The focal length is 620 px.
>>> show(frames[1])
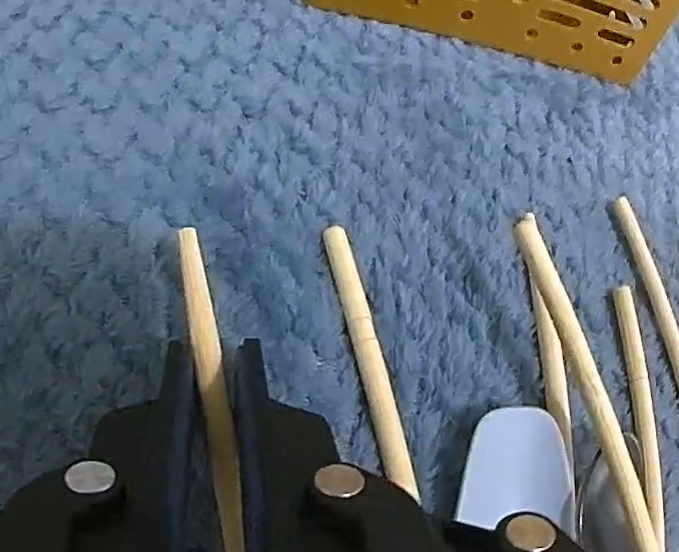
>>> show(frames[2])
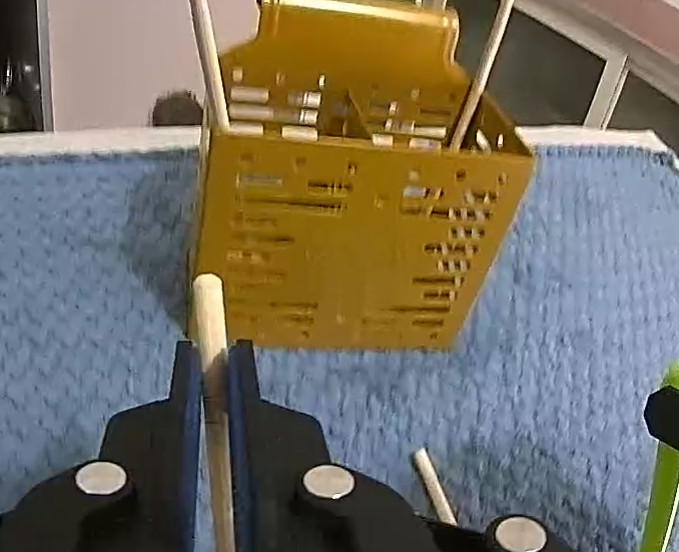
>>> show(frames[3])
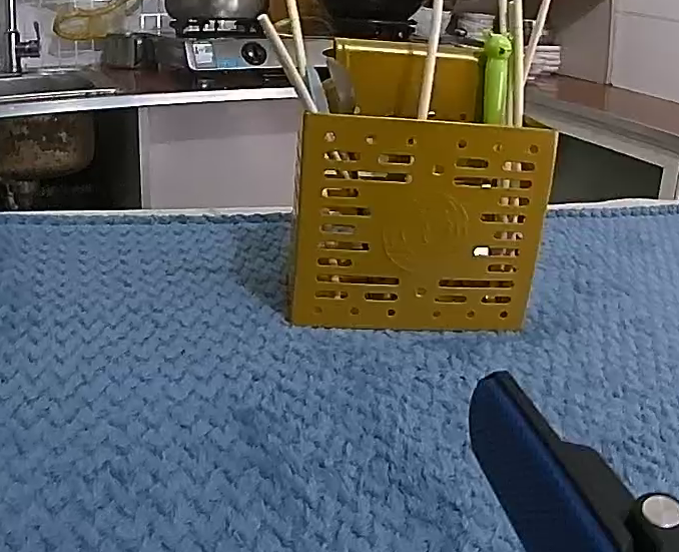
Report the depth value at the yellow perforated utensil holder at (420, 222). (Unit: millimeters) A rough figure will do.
Approximately 358 mm.

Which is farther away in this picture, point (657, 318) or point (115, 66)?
Point (115, 66).

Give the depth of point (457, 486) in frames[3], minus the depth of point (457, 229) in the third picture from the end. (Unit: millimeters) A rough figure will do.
86 mm.

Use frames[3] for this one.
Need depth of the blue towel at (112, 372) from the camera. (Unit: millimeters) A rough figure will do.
Approximately 309 mm.

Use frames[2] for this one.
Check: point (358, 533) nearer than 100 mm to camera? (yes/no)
Yes.

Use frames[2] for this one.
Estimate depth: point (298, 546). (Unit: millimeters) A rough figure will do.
Approximately 75 mm.

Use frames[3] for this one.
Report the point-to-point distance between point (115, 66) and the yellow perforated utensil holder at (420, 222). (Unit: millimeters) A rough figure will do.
Approximately 1344 mm.

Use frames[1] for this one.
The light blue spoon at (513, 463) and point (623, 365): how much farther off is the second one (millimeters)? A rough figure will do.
Approximately 36 mm.

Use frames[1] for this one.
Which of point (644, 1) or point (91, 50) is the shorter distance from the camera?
Point (91, 50).

